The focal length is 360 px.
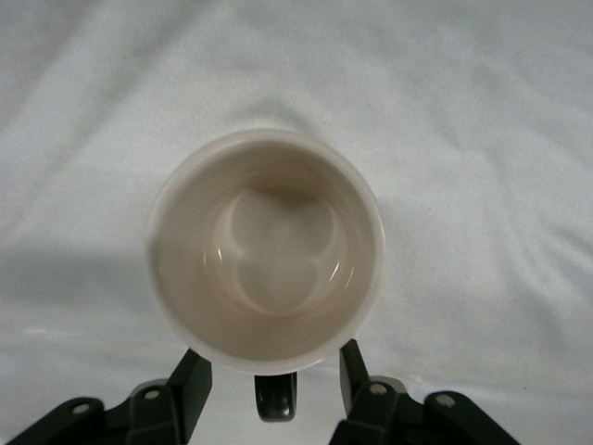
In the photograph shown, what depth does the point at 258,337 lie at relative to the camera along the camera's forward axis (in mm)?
159

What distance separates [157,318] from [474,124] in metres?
0.253

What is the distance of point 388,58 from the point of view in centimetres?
23.4

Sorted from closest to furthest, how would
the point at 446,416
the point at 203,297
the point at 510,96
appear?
the point at 446,416
the point at 203,297
the point at 510,96

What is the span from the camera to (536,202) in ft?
0.776

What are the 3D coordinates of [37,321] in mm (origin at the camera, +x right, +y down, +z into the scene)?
(-185, 69, 252)

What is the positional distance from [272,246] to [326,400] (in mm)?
125

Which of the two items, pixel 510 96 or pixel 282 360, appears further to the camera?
pixel 510 96

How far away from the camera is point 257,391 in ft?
0.613

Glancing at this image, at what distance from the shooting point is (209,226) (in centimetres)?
19.5

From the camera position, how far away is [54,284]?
0.814ft

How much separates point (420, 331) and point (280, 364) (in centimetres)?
15.1

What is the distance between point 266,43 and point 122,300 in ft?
0.660

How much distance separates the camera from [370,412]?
0.334ft

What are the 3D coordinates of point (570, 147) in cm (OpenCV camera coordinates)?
(18.0, -5.1, 23.6)

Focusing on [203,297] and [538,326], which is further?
[538,326]

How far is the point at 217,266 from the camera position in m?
0.202
